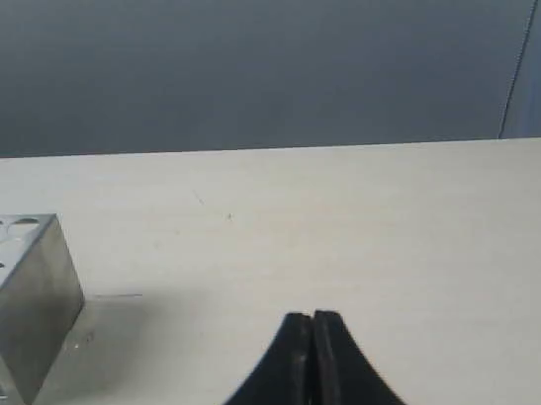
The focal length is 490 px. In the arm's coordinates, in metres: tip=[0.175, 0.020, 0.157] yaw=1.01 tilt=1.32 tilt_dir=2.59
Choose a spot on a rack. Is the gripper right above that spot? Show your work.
Rack: pixel (35, 307)
Going straight down, the gripper lands: below the picture
Error right in the picture ≈ -0.193 m
Error up in the picture ≈ 0.161 m
Picture right, in the arm's axes = (cos(yaw), sin(yaw)) = (cos(1.01), sin(1.01)) = (0.532, 0.847)
Picture up, in the arm's axes = (-sin(yaw), cos(yaw)) = (-0.847, 0.532)
Move = error right × picture right + error up × picture up = -0.193 × (0.532, 0.847) + 0.161 × (-0.847, 0.532) = (-0.239, -0.078) m
Target = tip + move = (0.175, 0.020) + (-0.239, -0.078) = (-0.064, -0.058) m
Length of the move = √((-0.239)² + (-0.078)²) = 0.251 m
Lined up (within 0.02 m)? 0.251 ≥ 0.02, so no
